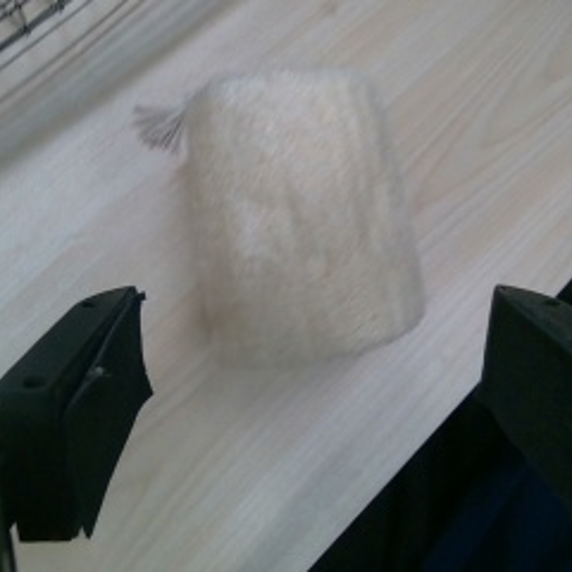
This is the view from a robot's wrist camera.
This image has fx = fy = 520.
Q: Could you tell me the width of the sponge, in cm?
A: I'd say 6.0cm.
Q: How far away does the sponge sit from the point where this was shot, in cm?
A: The depth is 13.1cm.
